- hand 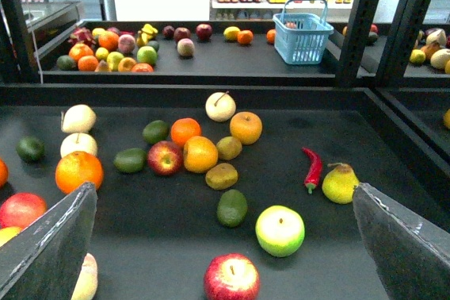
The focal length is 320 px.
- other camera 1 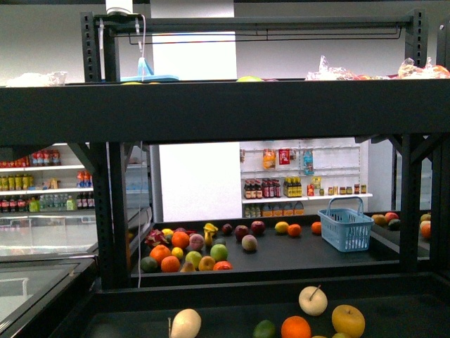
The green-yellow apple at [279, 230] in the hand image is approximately 8 cm in width.
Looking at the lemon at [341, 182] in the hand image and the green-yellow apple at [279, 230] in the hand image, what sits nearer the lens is the green-yellow apple.
